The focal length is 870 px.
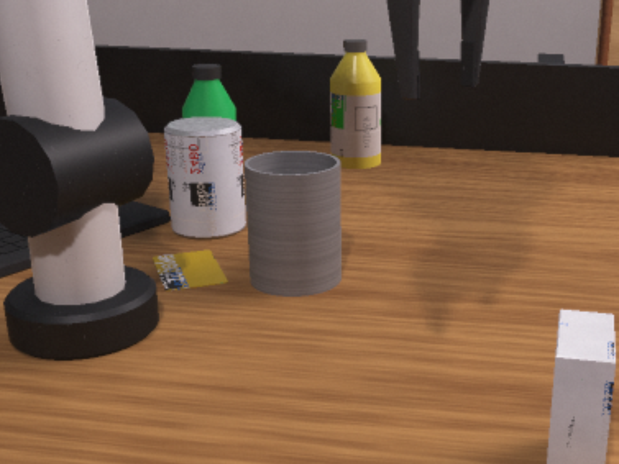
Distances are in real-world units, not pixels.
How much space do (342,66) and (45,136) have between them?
0.565 metres

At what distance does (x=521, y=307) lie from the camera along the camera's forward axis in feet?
2.338

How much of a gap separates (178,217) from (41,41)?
0.309 metres

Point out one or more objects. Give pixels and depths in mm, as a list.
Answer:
- box (580,405): 451 mm
- mug (294,222): 726 mm

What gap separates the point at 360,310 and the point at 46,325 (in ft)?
0.779

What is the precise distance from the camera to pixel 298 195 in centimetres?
71.8

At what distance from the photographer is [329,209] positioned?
0.736 m

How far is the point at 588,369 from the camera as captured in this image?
0.443 meters

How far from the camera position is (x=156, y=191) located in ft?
3.444

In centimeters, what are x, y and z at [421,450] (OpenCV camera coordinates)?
(6.7, 13.2, 52.4)

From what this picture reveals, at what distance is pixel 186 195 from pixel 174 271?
0.310 ft

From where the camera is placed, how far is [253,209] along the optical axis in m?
0.740

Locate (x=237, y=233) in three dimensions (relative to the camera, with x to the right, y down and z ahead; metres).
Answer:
(-0.072, 0.002, 0.903)

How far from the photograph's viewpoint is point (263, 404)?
583 mm

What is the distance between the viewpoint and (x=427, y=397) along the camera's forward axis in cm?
58.2
